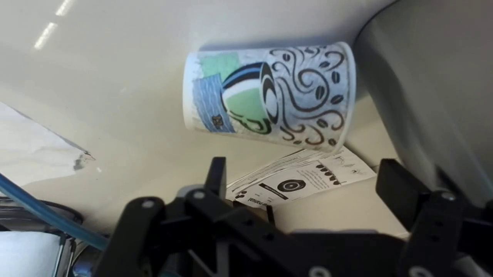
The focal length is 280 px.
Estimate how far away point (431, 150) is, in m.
0.168
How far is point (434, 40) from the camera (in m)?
0.184
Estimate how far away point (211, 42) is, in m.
0.222
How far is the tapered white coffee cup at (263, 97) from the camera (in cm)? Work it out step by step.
Physical span ≈ 12.4 cm
Edges: (183, 97), (355, 97)
Span in pixels = 355 - 183 = 172 px
Distance = focal length · physical span / span in pixels = 280 · 12.4 / 172 = 20.2 cm
